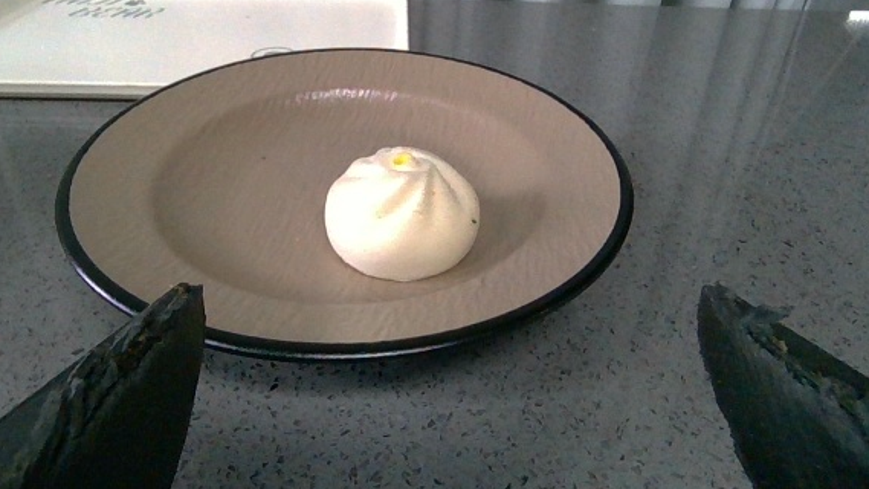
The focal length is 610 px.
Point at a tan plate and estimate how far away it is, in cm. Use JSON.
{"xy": [199, 188], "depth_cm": 26.1}
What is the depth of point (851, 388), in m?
0.07
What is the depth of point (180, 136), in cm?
27.7
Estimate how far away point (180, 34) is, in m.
0.52
